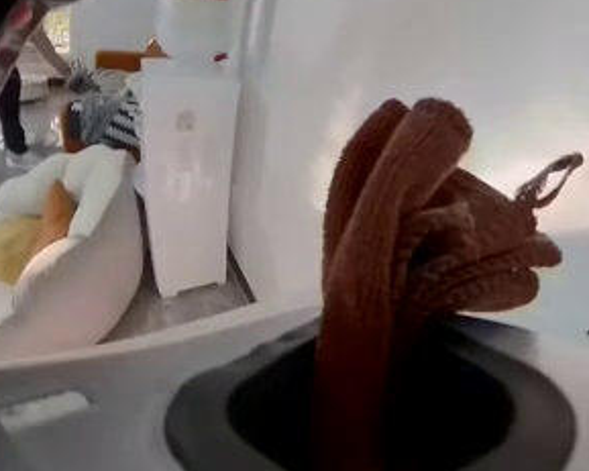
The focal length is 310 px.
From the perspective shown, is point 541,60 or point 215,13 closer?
point 541,60

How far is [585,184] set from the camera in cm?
22.0

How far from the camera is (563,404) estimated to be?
0.154 ft

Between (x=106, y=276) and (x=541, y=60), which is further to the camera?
(x=106, y=276)

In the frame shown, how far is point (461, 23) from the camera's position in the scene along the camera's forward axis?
287 millimetres

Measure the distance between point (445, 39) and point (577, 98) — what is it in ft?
0.635

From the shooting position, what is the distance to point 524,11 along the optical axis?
214 mm

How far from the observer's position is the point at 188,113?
87.9 cm

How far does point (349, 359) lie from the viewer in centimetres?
8.0

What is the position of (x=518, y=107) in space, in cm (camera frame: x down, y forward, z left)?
(-13.4, 26.0, -24.7)

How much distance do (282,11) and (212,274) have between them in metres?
1.018

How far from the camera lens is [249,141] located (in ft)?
3.227

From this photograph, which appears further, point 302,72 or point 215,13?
point 215,13

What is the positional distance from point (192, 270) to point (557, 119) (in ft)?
4.060

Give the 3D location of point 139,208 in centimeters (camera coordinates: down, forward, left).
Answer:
(-7.1, 102.8, 52.3)

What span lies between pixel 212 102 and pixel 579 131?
925 millimetres

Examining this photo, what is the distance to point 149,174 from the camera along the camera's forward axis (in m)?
0.935
